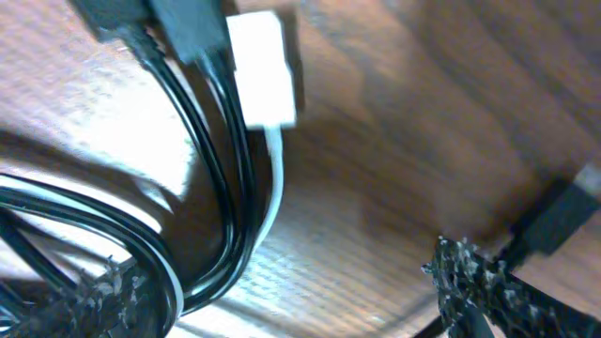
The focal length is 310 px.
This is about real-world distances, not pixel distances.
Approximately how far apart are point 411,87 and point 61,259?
120 millimetres

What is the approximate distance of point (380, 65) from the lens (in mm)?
78

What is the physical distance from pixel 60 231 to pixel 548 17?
149 millimetres

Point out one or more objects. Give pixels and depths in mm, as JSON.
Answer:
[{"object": "white plug", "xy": [261, 66], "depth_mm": 79}, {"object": "black plug", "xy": [554, 225], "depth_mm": 91}]

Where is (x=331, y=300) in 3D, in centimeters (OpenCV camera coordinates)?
(1.1, 4.4, 10.0)

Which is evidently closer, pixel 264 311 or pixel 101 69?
pixel 101 69

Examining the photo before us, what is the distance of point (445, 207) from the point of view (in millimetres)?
90

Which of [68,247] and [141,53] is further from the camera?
[68,247]

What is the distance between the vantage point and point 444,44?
7.7 centimetres

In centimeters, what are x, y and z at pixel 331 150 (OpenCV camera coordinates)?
(0.9, -0.5, 8.5)

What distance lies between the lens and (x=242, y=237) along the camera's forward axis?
0.303 ft

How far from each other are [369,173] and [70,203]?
87 millimetres

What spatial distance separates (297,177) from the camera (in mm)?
88

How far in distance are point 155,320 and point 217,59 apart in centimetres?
7.1

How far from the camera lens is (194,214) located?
9.3 cm

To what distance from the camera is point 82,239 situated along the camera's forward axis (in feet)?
0.31

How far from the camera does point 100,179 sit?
8.9 cm
